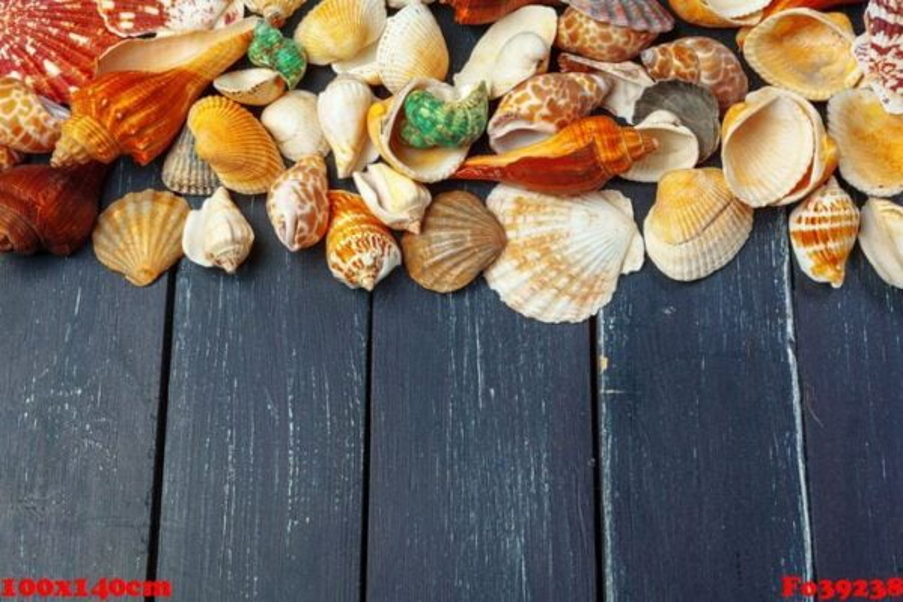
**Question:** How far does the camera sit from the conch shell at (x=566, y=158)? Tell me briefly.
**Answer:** 571 millimeters, roughly.

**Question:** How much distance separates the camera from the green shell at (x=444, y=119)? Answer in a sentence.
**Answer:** The depth is 567 millimeters.

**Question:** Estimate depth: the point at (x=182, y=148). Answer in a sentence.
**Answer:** It's roughly 595 millimeters from the lens.

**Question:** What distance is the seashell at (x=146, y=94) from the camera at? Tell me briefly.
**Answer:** Around 581 millimeters.

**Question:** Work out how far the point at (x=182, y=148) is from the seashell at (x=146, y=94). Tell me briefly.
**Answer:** Roughly 29 millimeters in a straight line.

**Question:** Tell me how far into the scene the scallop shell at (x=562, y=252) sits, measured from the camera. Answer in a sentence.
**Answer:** The scallop shell at (x=562, y=252) sits about 586 millimeters away.

